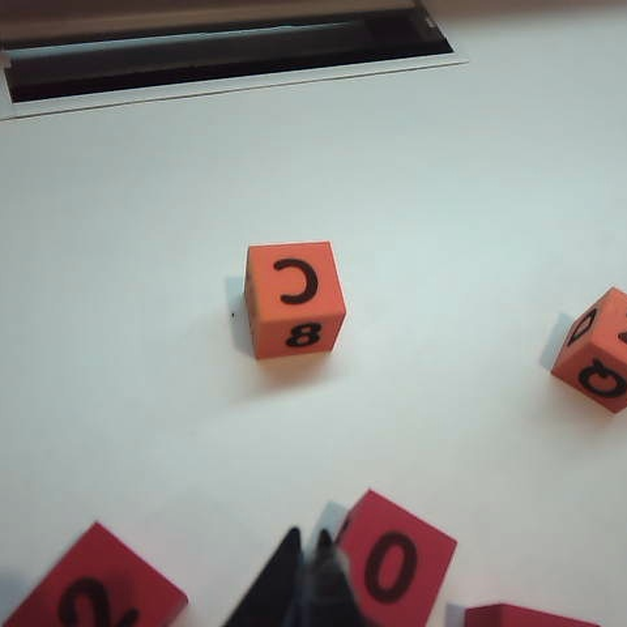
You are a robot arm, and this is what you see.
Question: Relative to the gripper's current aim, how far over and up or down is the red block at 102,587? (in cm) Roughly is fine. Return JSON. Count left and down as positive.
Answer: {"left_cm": 10, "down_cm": 14}

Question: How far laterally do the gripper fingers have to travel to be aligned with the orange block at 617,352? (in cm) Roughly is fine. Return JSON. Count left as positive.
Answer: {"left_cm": -16}

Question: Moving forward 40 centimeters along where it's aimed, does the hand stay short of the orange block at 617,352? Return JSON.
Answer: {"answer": false}

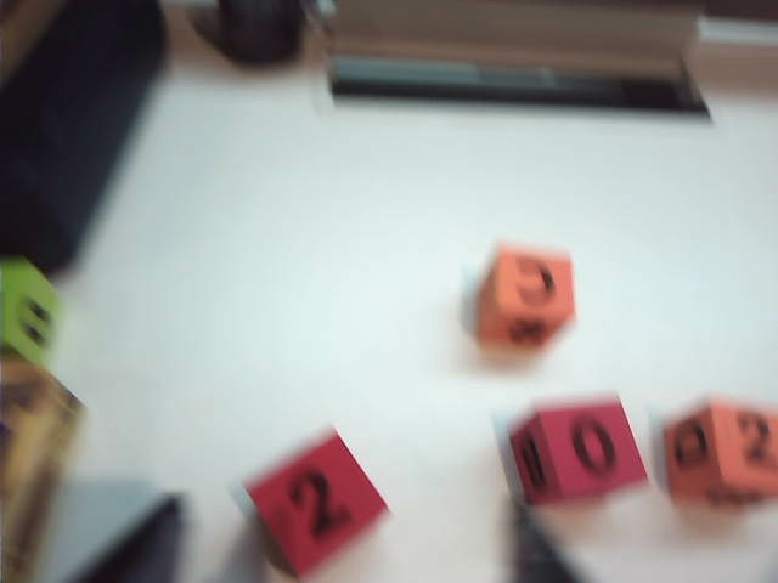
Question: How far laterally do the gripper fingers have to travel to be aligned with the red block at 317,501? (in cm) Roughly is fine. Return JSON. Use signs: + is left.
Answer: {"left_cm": 3}

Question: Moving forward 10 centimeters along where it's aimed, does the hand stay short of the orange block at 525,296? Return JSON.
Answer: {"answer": true}

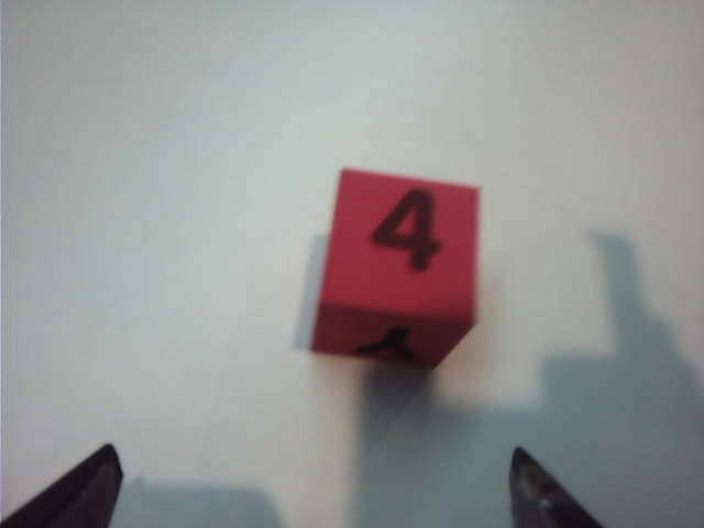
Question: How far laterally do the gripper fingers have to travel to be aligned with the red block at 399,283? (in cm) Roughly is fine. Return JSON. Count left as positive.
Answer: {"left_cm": -2}

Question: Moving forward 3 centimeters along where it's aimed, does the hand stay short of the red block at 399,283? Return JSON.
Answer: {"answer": true}

